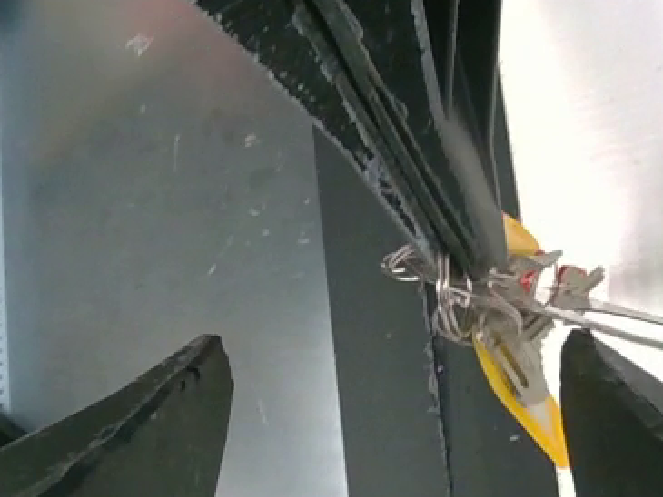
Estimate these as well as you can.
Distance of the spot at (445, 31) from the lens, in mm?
160 millimeters or so.
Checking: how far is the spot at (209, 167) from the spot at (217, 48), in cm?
Estimated: 8.3 centimeters.
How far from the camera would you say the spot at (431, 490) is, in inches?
16.6 inches, roughly.
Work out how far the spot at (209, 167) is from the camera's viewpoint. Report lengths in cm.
54.3 centimeters from the camera.
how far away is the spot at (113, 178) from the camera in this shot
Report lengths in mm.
Depth: 602 millimeters.
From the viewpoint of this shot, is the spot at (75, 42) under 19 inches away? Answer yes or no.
no
